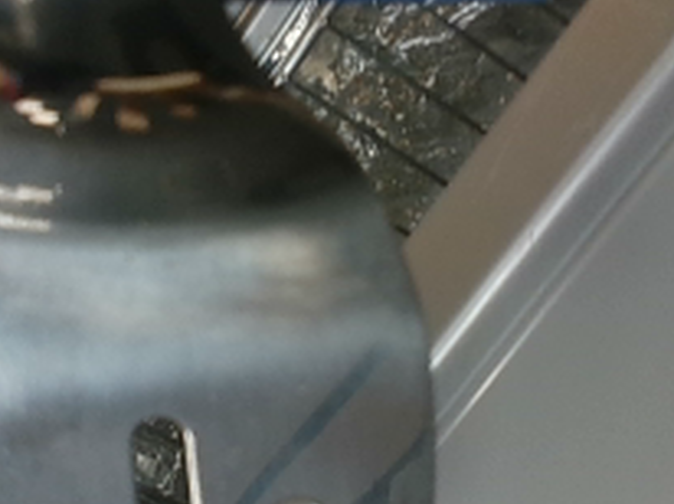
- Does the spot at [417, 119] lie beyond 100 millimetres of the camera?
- yes
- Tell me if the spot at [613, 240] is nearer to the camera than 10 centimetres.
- no
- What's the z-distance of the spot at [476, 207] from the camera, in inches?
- 6.8 inches.
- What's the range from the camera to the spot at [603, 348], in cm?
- About 17.2 centimetres.
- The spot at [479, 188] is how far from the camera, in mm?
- About 174 millimetres.
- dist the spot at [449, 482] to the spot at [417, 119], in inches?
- Approximately 6.9 inches.
